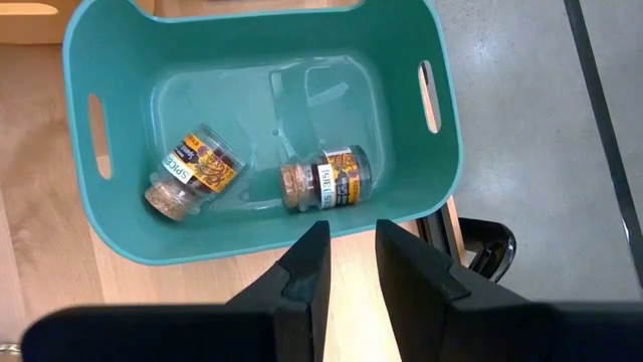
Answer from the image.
[request] Is the small labelled jar near (327, 182) more than 6 cm wide, edge to edge?
1: Yes
2: No
[reply] 2
[request] Need to know the nearer one: the small labelled jar near (327, 182) or the teal tray.
1: the teal tray
2: the small labelled jar
[reply] 2
[request] Guess the length of the small labelled jar near (327, 182).
1: 2.1 cm
2: 2.9 cm
3: 6.0 cm
4: 4.2 cm
[reply] 3
